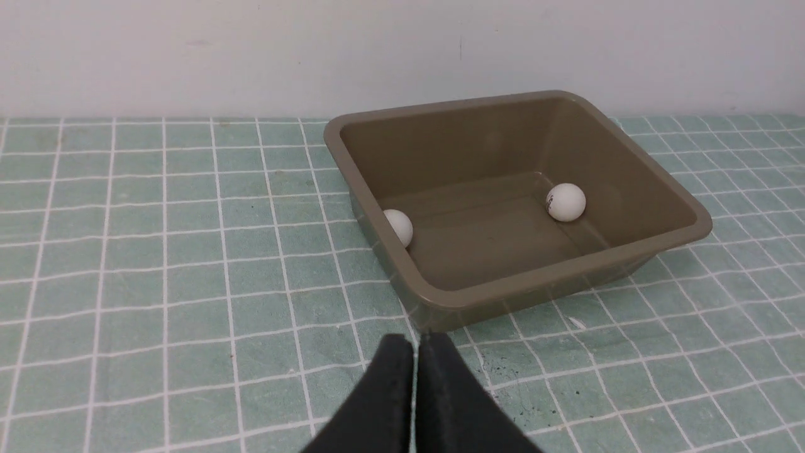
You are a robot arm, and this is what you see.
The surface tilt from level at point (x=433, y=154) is 86 degrees.
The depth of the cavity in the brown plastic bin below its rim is 9.6 centimetres.
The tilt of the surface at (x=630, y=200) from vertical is 8 degrees.
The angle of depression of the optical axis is 43 degrees.
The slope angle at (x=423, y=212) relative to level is 1 degree.
